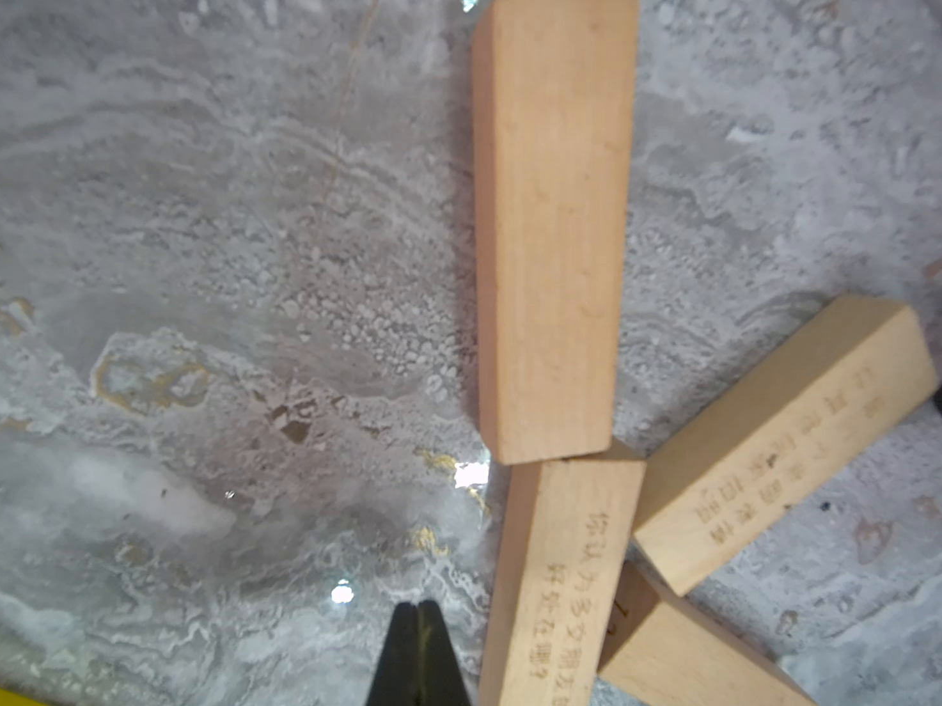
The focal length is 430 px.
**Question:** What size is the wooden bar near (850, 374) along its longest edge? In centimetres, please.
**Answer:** 7.5 centimetres

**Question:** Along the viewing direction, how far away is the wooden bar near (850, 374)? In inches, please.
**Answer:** 3.7 inches

